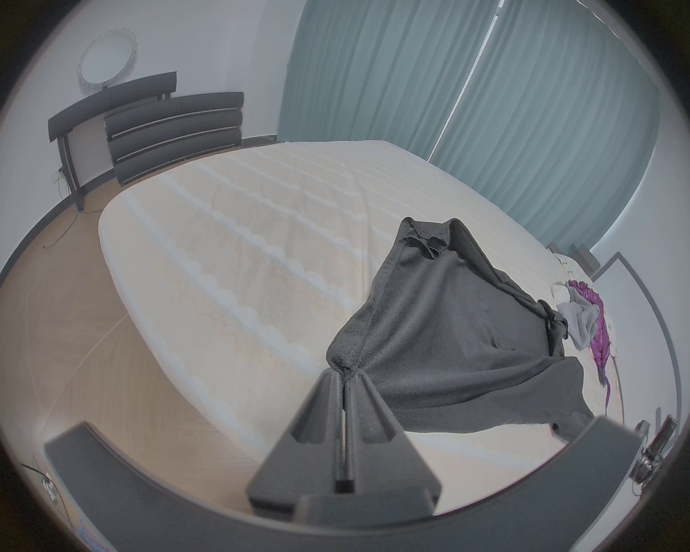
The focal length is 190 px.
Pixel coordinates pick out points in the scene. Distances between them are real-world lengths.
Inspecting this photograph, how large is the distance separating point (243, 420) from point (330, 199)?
0.33 m

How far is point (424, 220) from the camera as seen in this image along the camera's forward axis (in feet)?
1.26

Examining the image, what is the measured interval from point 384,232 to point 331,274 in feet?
0.45

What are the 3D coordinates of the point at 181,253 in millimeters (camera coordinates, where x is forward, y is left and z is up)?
(170, 186, 25)

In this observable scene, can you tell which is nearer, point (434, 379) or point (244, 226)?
point (434, 379)

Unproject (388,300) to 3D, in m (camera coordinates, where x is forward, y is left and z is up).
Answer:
(0.179, -0.043, -0.024)

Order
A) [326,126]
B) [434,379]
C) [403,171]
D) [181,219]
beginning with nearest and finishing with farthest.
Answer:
[434,379]
[181,219]
[403,171]
[326,126]

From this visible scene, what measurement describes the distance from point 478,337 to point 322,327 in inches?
7.22

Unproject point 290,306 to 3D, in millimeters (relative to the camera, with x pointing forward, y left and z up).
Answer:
(175, 53, -29)

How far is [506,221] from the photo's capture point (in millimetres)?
790

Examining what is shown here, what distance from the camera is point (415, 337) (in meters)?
0.16

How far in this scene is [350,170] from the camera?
457mm

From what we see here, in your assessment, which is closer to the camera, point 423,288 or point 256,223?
point 423,288

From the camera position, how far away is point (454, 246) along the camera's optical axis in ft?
0.92

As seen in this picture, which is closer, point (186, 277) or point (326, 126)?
point (186, 277)

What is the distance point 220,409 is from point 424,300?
0.21 m

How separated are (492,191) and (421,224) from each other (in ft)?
4.87

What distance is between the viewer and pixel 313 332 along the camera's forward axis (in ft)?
0.55

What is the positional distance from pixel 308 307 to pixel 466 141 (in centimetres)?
166.9

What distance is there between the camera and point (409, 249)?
0.816ft

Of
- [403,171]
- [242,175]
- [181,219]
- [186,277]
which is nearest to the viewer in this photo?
[186,277]

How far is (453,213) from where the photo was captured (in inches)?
19.25

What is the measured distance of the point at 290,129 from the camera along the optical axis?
1678 millimetres
